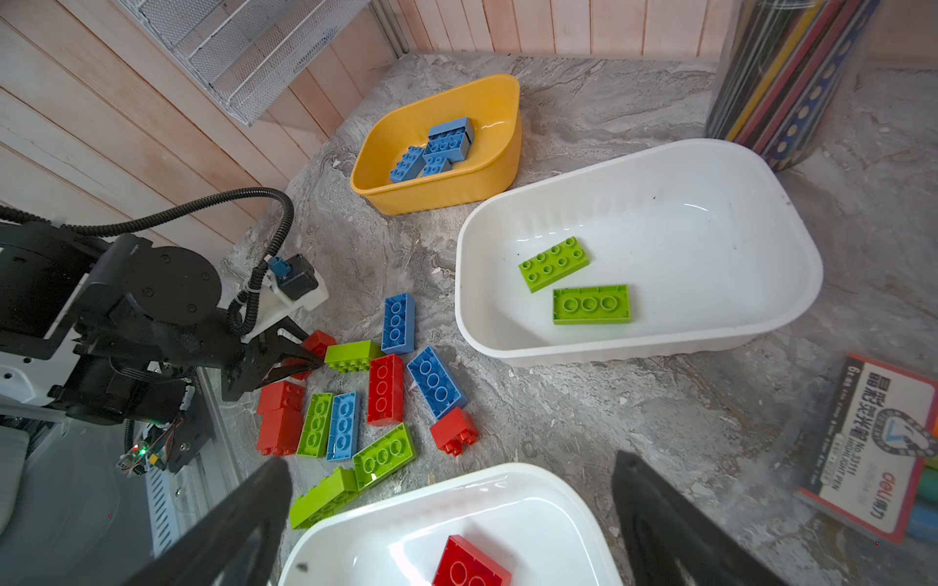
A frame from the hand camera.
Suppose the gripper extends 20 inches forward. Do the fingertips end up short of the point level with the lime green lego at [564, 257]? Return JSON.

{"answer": false}

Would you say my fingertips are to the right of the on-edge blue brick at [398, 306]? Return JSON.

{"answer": true}

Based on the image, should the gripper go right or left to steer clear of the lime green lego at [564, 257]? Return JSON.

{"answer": "left"}

